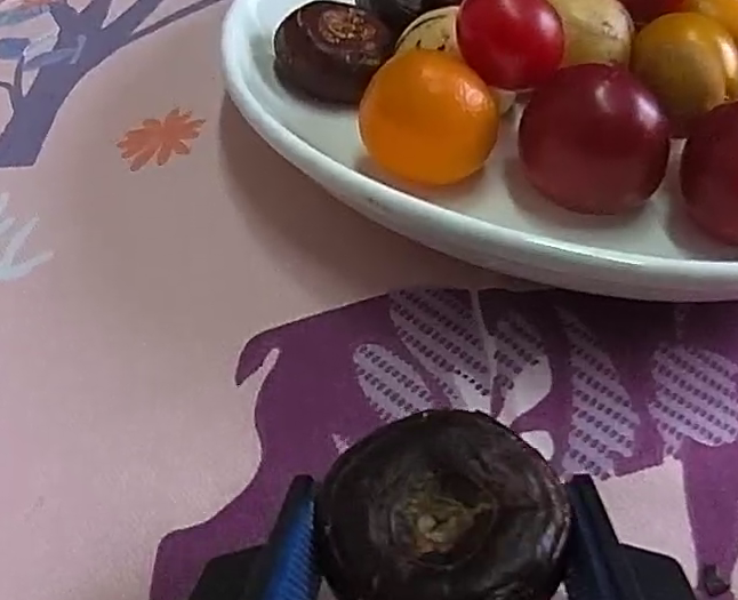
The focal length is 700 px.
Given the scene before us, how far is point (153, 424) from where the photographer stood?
0.520ft

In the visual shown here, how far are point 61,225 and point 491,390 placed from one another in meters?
0.143

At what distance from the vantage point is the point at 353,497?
109 millimetres

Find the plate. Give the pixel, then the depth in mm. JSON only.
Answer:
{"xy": [566, 257], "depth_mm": 136}

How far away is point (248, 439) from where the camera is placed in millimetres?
155

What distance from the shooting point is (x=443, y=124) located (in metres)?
0.174

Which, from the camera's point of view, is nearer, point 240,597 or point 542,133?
point 240,597

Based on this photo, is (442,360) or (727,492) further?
(442,360)

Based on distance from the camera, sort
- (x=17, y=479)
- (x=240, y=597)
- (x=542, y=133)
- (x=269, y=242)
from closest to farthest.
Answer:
1. (x=240, y=597)
2. (x=17, y=479)
3. (x=542, y=133)
4. (x=269, y=242)

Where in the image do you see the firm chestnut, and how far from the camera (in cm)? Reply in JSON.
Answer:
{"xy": [442, 545], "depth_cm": 10.2}

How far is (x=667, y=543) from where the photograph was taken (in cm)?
13.0

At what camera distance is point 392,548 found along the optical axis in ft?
0.337

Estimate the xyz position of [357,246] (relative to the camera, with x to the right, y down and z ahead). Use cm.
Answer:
(-0.3, -1.5, 19.2)

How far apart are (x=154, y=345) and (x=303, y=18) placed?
113 millimetres

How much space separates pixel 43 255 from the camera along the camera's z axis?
0.200 meters

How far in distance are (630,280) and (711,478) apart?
4.9 cm

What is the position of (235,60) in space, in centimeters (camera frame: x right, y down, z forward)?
(-4.0, -7.0, 19.6)

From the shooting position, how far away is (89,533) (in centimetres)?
14.1

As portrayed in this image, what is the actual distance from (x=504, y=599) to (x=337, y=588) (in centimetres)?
2.7
